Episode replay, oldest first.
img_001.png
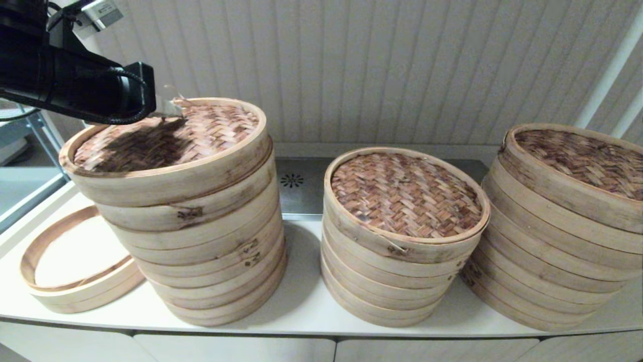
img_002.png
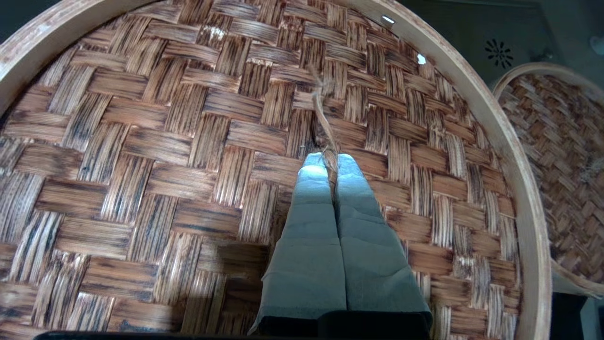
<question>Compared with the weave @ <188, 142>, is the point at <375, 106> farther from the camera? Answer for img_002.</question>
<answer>yep</answer>
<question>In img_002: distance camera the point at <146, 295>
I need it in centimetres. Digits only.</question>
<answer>11.2</answer>
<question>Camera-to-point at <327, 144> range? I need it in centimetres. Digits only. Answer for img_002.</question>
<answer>14.1</answer>
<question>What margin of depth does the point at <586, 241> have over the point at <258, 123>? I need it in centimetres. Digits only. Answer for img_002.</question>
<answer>16.3</answer>
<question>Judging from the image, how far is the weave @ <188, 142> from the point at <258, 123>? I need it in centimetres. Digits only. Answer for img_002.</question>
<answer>3.2</answer>
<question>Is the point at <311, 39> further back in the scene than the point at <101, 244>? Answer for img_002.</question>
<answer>yep</answer>
